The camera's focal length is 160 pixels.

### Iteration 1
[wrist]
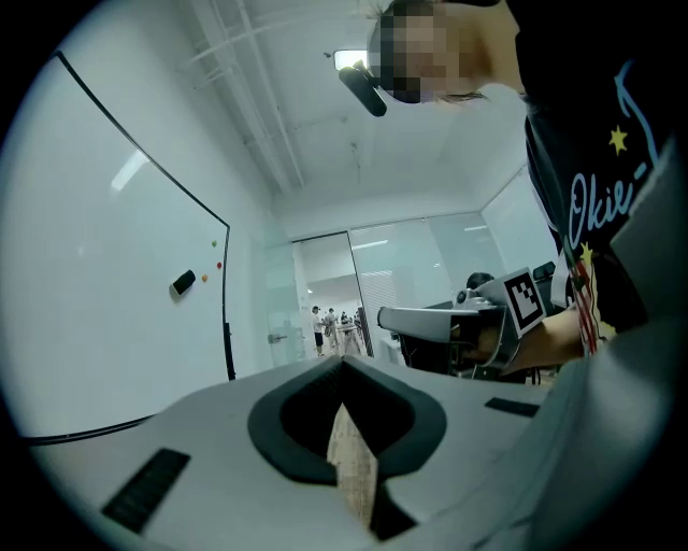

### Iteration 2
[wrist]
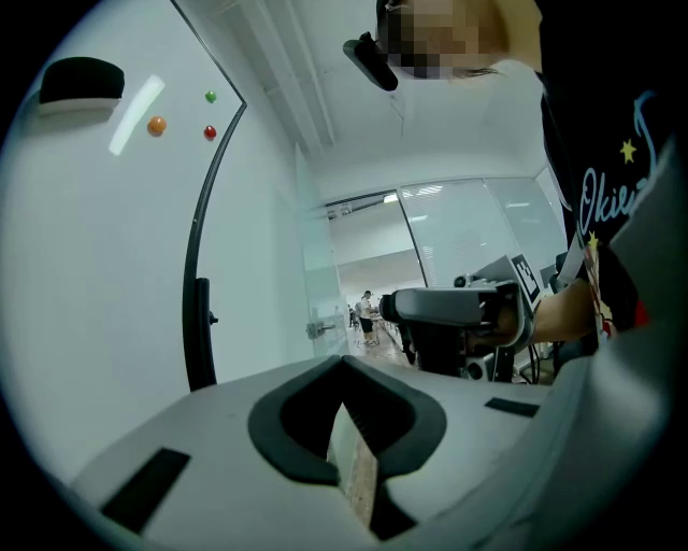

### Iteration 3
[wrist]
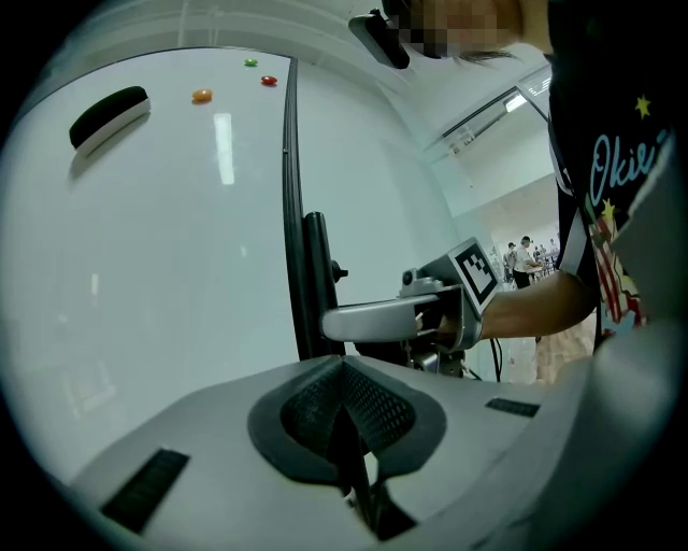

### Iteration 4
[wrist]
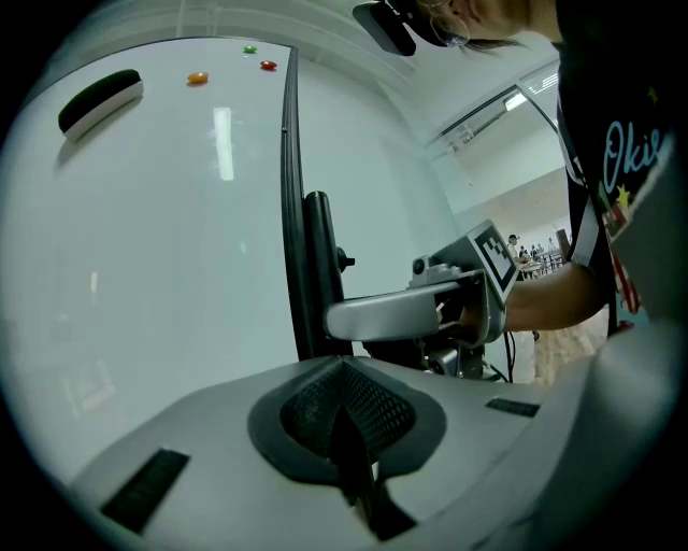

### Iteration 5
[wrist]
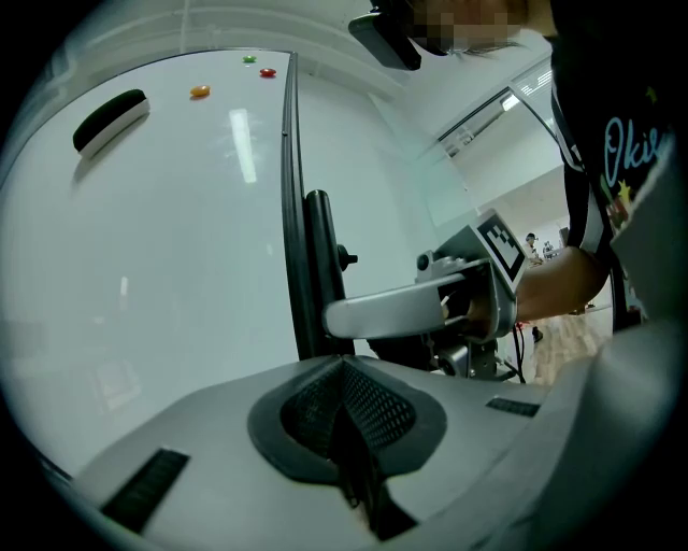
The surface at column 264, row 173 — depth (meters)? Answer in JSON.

{"result_m": 0.59}

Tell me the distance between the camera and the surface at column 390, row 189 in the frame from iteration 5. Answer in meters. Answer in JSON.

{"result_m": 0.97}

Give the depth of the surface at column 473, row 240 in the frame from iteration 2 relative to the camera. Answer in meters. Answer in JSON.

{"result_m": 1.42}

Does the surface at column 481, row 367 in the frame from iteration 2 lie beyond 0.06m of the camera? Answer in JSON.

{"result": true}

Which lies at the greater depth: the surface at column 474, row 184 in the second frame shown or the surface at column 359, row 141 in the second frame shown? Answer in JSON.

{"result": "surface at column 359, row 141 in the second frame shown"}

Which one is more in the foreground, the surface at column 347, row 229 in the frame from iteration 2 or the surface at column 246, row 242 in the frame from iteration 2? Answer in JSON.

{"result": "surface at column 246, row 242 in the frame from iteration 2"}

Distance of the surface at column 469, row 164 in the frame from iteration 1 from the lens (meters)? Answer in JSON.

{"result_m": 2.16}

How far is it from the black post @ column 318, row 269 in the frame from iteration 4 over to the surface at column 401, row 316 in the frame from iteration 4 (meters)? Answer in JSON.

{"result_m": 0.07}

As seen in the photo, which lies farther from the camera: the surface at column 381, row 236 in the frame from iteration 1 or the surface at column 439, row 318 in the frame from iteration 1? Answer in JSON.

{"result": "surface at column 381, row 236 in the frame from iteration 1"}

